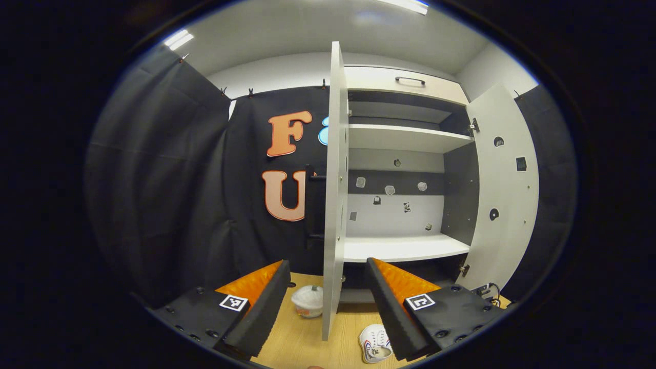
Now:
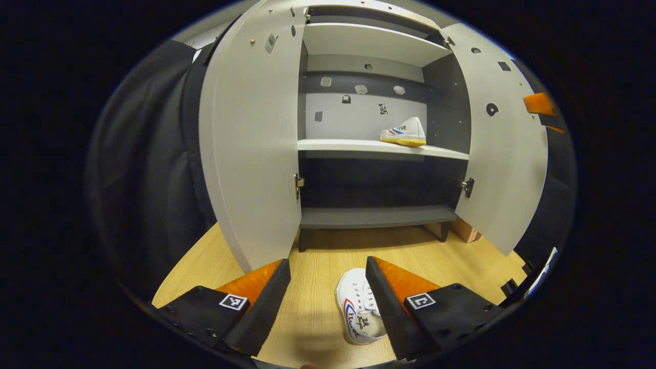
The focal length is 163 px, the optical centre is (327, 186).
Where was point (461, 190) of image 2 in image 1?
[460, 272]
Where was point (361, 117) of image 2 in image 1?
[387, 216]
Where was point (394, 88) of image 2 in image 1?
[418, 185]
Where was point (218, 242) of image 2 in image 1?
hidden
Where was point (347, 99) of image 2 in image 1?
[378, 200]
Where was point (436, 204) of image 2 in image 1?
[443, 280]
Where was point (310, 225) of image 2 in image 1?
[343, 301]
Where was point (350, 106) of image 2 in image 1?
[379, 206]
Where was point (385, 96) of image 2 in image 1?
[409, 194]
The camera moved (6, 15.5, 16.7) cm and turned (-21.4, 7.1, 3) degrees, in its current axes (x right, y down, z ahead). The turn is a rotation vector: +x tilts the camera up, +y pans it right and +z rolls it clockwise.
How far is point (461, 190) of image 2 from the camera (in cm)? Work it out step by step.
In image 1: (460, 272)
Lens distortion: too large to triangulate
Depth by eye ≈ 36.6 cm
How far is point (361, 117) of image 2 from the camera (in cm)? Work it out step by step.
In image 1: (387, 216)
Lens distortion: too large to triangulate
Depth by eye ≈ 53.8 cm
